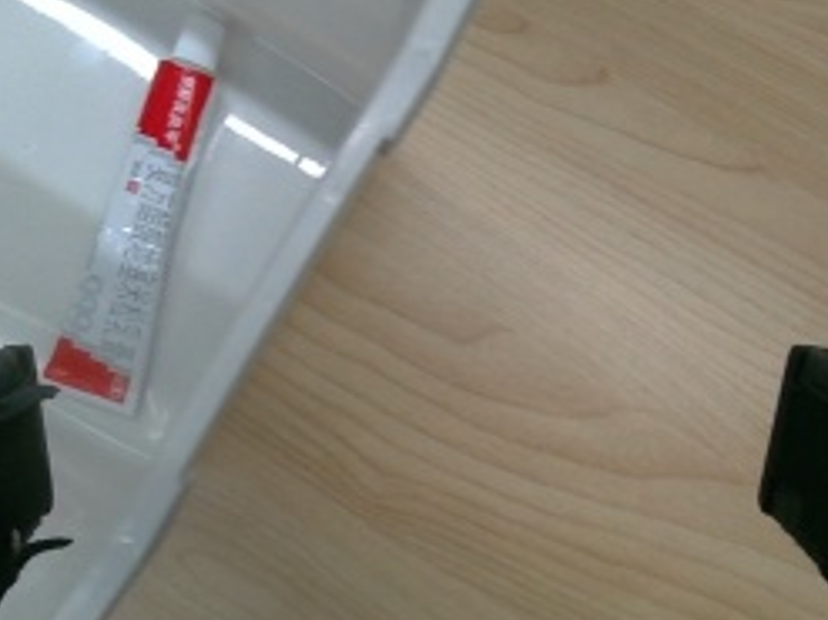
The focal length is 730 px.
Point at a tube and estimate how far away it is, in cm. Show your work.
Location: (135, 246)
Edge pixels: (89, 393), (220, 38)
Span in pixels = √((220 - 89)² + (393 - 38)²) = 378 px
Real span ≈ 13.3 cm
Depth = focal length × real span / span in pixels = 730 × 13.3 / 378 = 25.7 cm
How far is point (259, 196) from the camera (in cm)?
25.5
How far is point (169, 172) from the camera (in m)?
0.249
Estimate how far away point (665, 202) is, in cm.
25.6
